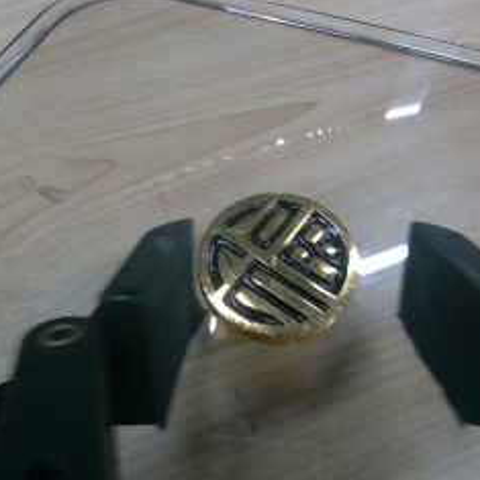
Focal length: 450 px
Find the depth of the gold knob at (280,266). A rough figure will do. 4 inches
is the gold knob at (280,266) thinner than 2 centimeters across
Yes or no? no
